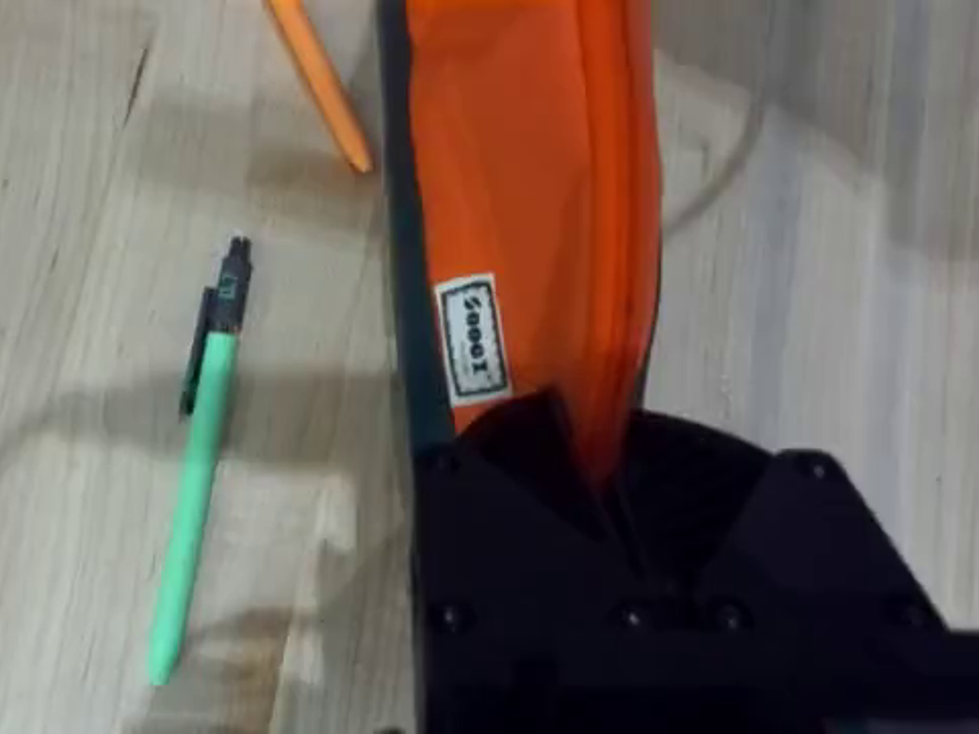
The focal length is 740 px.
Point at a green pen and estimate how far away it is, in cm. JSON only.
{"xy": [204, 400], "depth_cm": 24.4}
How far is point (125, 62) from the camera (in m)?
0.264
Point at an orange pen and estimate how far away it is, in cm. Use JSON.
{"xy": [294, 31], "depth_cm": 26.5}
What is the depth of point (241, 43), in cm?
26.9
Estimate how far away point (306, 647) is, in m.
0.244
